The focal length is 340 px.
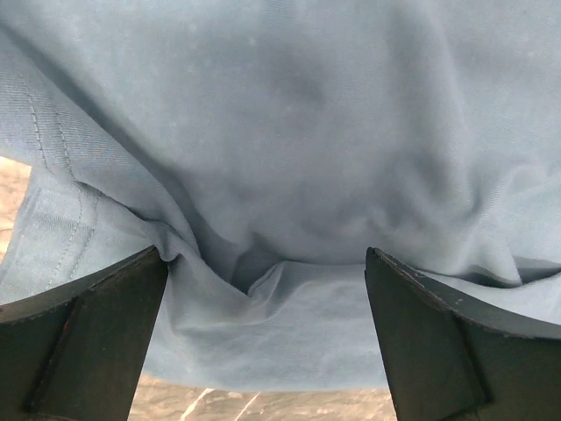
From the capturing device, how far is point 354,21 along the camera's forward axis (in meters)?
0.129

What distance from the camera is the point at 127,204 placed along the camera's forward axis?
14.0 centimetres

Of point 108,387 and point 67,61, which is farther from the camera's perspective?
point 67,61

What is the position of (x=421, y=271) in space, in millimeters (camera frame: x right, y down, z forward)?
(73, 30, 177)

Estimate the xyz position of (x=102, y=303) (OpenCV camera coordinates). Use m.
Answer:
(-0.050, 0.026, 0.096)

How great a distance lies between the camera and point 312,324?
0.595 ft

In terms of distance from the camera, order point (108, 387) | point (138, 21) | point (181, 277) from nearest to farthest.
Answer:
point (108, 387) → point (138, 21) → point (181, 277)

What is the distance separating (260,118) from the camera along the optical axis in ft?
0.454

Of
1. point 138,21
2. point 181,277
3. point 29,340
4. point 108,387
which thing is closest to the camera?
point 29,340

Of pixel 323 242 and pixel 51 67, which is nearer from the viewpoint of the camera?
pixel 51 67

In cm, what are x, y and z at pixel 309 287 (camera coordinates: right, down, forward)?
(1.5, 3.6, 16.8)

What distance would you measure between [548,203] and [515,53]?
0.262 ft

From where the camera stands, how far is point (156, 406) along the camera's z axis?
0.655ft

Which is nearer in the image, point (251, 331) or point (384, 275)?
point (384, 275)

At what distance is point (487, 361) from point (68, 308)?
9.1cm

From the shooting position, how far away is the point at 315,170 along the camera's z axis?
0.492ft

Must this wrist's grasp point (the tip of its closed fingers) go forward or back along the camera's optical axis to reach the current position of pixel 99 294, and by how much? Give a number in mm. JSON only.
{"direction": "back", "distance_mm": 56}

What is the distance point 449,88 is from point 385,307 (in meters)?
0.095

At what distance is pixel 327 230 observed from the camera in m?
0.161

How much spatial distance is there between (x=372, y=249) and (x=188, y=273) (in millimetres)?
82

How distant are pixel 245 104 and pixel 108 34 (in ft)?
0.177

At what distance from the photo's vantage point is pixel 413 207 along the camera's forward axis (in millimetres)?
159

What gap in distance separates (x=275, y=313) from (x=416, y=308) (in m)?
0.091

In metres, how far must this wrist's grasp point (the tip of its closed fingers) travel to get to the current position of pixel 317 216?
0.030

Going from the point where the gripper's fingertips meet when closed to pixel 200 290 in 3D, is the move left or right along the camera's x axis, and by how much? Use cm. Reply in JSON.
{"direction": "left", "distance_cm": 3.1}

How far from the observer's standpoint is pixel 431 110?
0.145 metres

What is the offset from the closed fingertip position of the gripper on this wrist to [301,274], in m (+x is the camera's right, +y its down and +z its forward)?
(0.017, 0.012, 0.016)
